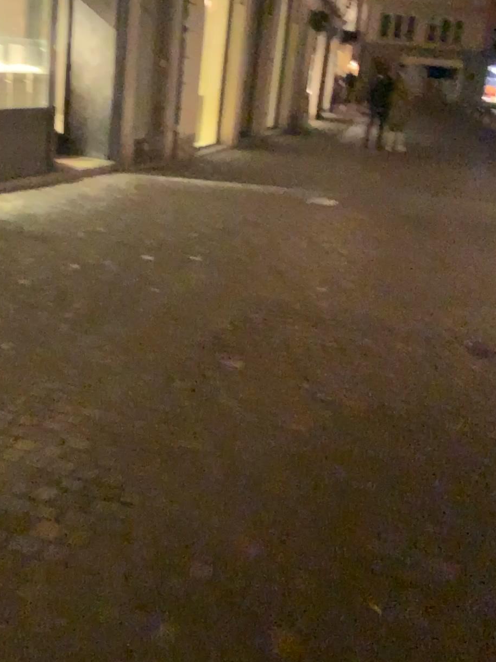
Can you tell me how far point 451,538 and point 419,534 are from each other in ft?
0.35

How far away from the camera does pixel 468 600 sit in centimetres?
257

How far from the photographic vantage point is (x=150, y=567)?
8.22 ft

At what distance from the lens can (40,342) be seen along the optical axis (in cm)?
436

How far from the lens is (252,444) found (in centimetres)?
345

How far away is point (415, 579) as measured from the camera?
263 centimetres

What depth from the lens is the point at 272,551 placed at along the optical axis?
268 cm

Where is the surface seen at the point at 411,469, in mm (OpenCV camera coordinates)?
(625, 532, 3396)

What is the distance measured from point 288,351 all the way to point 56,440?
1726 mm

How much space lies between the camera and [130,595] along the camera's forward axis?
2.36 meters

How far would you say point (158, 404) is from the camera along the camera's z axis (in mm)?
3770

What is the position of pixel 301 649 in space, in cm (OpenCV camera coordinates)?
(13, 81, 223)

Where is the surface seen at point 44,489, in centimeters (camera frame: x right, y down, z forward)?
(-68, 53, 289)

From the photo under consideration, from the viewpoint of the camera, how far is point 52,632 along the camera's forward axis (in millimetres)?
2163
